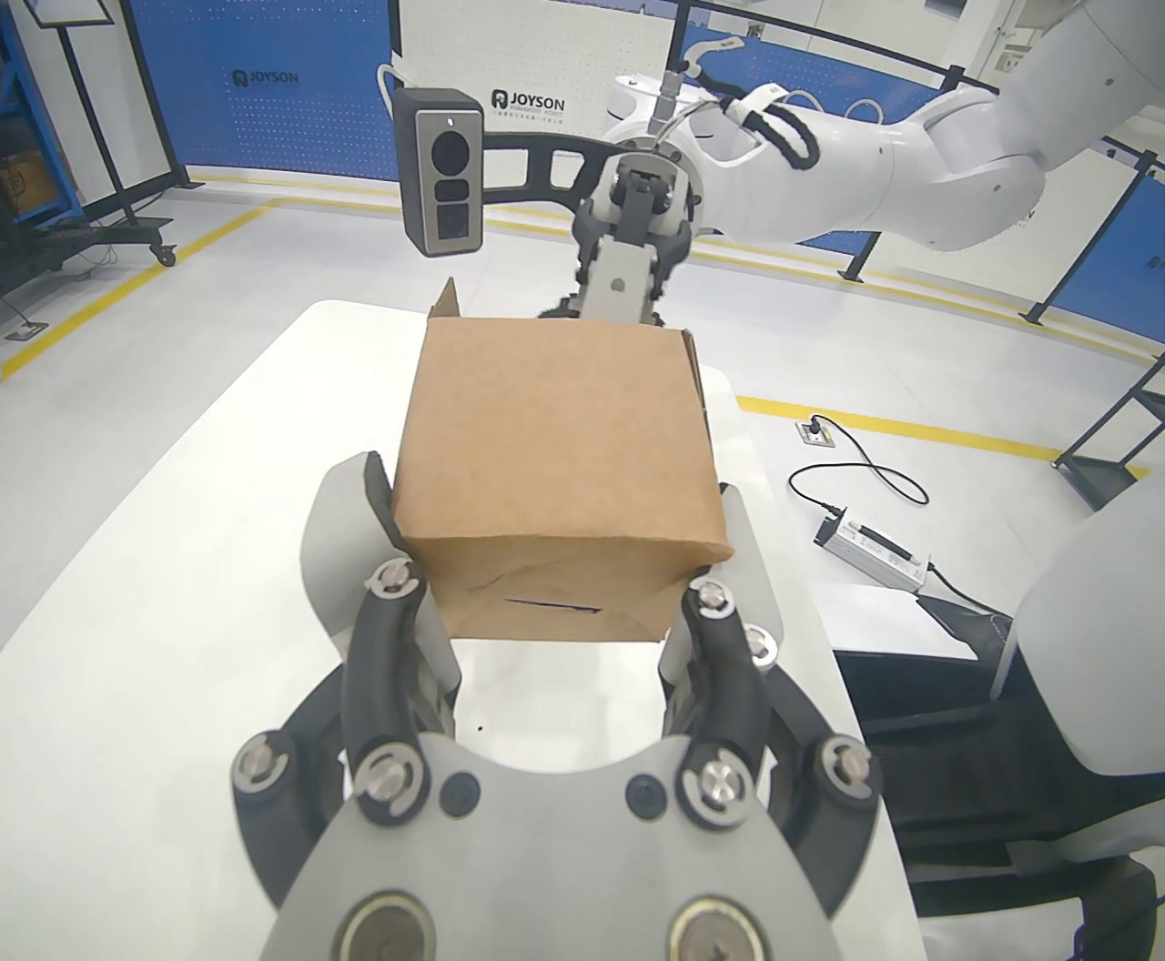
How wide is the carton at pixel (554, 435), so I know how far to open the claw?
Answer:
approx. 77mm
